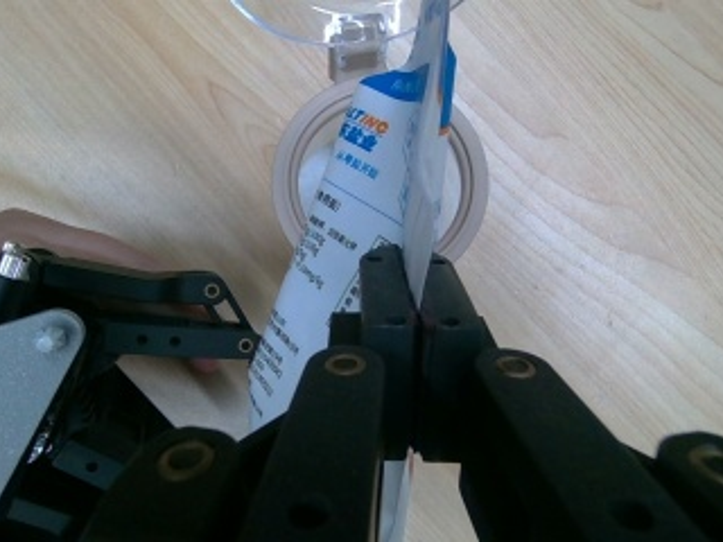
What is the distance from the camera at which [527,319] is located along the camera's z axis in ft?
0.897

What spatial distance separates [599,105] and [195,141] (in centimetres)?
22.7

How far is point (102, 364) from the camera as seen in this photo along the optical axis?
15.4 cm

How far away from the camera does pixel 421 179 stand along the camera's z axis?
0.334ft

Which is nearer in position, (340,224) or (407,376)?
(407,376)

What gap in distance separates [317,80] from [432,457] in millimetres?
235

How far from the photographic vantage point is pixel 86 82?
264 millimetres

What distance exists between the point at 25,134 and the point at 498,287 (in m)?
0.270

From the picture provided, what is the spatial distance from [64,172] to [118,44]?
0.076m

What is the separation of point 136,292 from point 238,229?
0.116 m

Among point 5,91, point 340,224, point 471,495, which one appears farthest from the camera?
point 5,91

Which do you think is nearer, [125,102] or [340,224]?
[340,224]

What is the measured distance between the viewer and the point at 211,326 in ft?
0.547

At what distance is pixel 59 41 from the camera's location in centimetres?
26.4

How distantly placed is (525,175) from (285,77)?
144mm

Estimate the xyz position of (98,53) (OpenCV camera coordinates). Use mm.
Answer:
(-143, -119, 265)

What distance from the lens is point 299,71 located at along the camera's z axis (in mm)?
271

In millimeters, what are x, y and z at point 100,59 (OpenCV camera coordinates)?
(-142, -115, 265)

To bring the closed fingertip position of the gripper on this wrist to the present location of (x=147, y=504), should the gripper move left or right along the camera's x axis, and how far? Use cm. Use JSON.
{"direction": "left", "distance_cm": 3.1}

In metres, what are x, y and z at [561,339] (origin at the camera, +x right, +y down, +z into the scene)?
(0.112, 0.039, 0.274)

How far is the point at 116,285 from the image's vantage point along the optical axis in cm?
15.2

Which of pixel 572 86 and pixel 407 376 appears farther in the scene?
pixel 572 86

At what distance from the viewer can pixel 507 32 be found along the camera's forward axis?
27.7cm

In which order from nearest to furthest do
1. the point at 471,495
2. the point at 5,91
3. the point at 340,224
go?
the point at 471,495 < the point at 340,224 < the point at 5,91

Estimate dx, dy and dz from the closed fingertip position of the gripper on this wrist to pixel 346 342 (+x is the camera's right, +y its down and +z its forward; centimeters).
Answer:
(-1.1, 0.6, -2.3)

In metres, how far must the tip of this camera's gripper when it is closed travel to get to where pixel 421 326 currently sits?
0.029

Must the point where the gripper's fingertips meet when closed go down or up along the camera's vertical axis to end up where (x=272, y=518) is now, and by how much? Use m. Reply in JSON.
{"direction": "down", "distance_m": 0.017}
